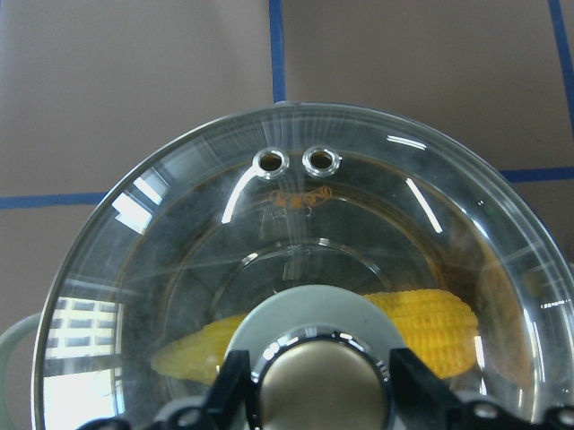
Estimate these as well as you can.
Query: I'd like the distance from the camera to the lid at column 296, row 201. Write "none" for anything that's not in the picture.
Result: 22 cm
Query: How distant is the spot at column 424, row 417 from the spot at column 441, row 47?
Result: 31 cm
